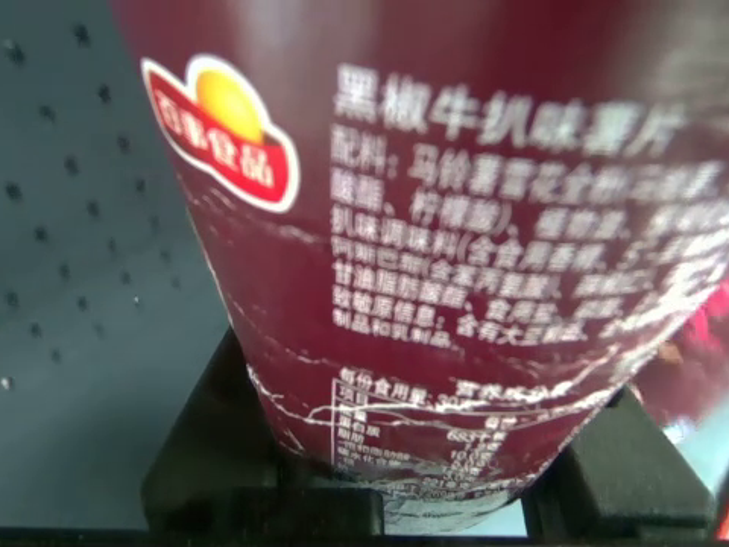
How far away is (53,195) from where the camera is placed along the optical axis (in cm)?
20.7

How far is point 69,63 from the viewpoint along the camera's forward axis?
0.607 feet

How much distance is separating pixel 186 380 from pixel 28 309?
4.60 inches

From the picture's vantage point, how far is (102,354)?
269mm

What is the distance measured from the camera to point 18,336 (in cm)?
22.9

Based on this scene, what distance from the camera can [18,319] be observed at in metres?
0.23

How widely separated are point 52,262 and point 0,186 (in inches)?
1.70

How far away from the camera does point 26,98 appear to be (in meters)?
0.18

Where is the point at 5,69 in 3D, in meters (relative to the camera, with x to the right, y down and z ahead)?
(-0.127, -0.072, 0.172)

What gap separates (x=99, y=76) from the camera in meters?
0.20

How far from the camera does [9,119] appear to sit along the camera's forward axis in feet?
0.59

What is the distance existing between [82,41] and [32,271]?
0.10m

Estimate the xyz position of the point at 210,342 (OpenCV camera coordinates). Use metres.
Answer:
(-0.101, 0.046, 0.324)

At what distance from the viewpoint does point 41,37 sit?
0.17 metres

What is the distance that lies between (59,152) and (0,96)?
0.03m

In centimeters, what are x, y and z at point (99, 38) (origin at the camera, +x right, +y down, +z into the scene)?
(-10.2, -9.0, 18.9)

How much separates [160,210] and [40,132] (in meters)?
0.07

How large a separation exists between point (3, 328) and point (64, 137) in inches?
3.73
